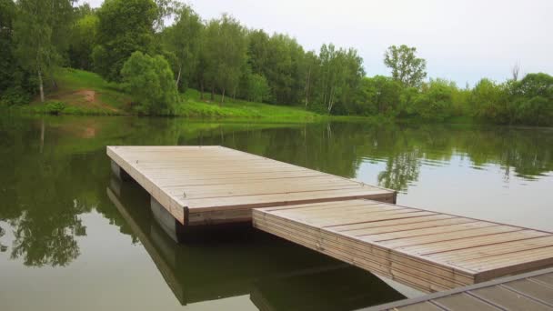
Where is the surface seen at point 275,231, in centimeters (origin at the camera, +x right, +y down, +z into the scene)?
(-2, 88, 483)

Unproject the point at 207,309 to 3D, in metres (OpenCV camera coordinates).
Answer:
(-0.66, 1.47, 3.98)

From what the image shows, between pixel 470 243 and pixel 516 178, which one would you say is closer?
pixel 470 243

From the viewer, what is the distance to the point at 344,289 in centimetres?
442

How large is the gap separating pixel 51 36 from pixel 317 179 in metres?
40.5

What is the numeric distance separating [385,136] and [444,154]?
10997mm

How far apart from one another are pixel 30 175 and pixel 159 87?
30.5 metres

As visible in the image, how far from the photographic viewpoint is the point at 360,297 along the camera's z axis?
4230 millimetres

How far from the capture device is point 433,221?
4.70 m

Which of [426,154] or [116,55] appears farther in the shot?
[116,55]

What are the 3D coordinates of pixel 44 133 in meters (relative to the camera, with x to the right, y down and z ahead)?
(-10.53, -1.01, 18.86)

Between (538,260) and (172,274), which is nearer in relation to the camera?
(538,260)

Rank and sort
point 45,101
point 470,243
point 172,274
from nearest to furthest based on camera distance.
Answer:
point 470,243
point 172,274
point 45,101

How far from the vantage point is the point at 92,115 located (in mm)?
35219

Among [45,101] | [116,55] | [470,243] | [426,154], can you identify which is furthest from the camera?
[116,55]

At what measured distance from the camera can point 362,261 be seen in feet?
12.4

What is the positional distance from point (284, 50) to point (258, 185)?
66386mm

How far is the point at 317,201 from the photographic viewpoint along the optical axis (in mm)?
5699

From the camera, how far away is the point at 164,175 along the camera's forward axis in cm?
708

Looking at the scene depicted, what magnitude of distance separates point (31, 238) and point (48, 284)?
158 centimetres

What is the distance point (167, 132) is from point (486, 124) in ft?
194

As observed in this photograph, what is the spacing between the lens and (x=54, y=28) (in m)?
39.5

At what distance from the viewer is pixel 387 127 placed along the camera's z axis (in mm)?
45750
